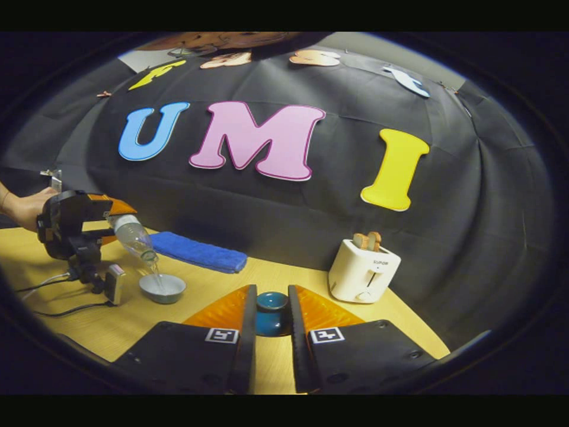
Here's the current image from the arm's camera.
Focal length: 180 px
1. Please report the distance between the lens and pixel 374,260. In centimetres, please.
33.1cm
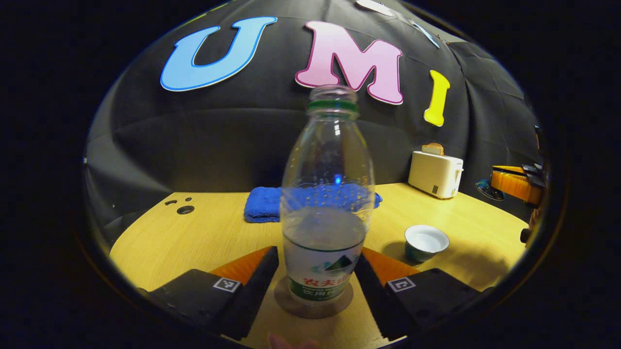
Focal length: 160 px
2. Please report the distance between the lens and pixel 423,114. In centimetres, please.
45.1cm
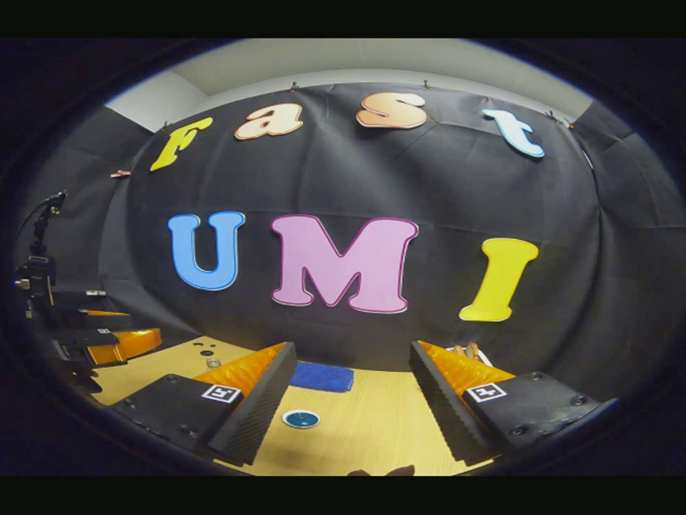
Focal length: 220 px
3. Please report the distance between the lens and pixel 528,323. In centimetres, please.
45.7cm
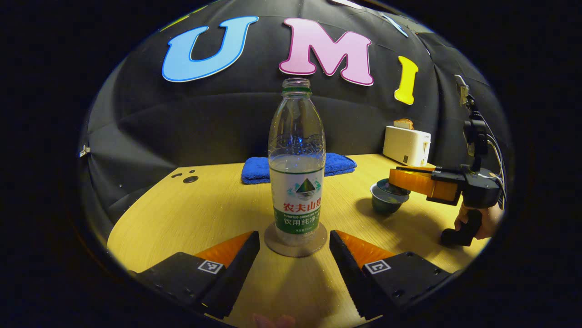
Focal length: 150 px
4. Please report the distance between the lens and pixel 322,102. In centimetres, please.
43.2cm
